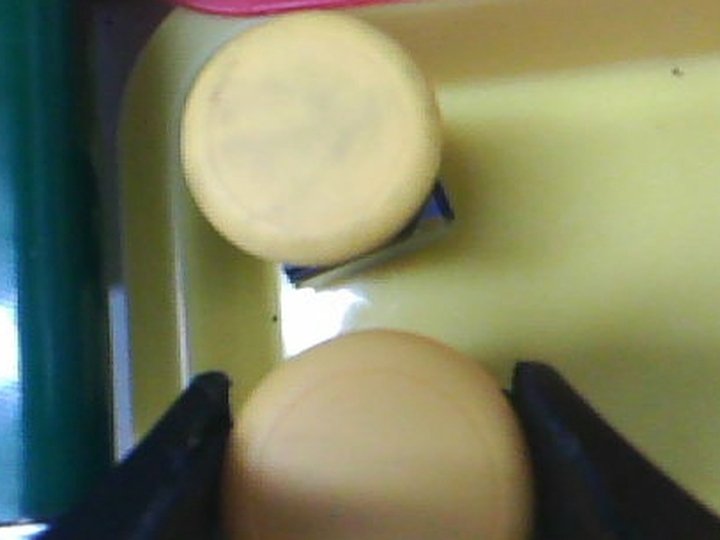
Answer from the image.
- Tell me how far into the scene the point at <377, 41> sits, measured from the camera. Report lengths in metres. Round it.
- 0.13 m
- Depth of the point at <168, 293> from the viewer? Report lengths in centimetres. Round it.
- 17 cm
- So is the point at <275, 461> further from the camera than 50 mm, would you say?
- yep
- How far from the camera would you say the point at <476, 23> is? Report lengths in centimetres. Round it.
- 18 cm
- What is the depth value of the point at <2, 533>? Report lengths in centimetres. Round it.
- 13 cm
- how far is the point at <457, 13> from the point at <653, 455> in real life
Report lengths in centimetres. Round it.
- 10 cm
